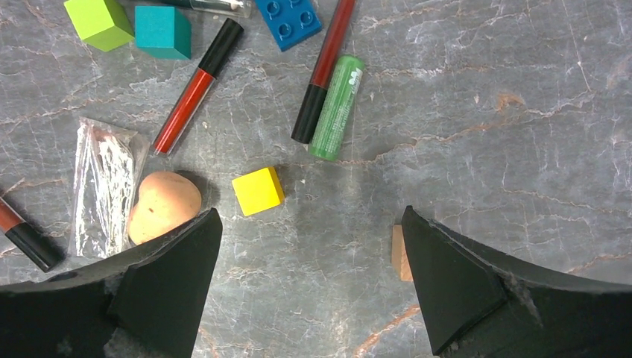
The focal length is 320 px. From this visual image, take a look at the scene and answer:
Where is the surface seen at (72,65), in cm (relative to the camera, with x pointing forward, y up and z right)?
(22.6, 8.1, -17.1)

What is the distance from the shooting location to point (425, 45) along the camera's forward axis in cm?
22.0

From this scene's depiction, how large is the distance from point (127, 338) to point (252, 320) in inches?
6.96

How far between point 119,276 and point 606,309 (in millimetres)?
93

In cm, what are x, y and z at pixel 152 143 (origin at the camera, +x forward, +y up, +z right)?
(22.9, 2.6, -11.6)

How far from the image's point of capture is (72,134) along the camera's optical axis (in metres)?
0.230

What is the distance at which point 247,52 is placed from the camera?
223 mm

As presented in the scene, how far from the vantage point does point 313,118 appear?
21.5 cm

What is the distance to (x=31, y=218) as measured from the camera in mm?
236

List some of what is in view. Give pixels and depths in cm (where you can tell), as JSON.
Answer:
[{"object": "clear plastic packet", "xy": [104, 186]}, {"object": "peach sponge", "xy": [164, 205], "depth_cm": 19.5}, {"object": "green tube", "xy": [337, 108], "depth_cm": 20.6}, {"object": "yellow cube", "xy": [257, 191], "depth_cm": 20.5}, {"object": "red lip gloss", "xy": [197, 86], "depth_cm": 21.4}, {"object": "black cap", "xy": [311, 112], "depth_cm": 21.4}]

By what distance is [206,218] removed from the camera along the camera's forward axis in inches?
5.08

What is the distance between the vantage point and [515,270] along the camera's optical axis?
79mm

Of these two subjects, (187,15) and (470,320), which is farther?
(187,15)

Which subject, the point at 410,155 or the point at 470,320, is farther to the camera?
the point at 410,155

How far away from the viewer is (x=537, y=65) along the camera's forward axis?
0.220 meters

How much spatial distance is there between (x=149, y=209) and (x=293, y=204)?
93 mm

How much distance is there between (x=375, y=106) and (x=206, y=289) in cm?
16.0

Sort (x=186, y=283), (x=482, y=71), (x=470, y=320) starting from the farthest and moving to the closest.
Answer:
(x=482, y=71), (x=186, y=283), (x=470, y=320)
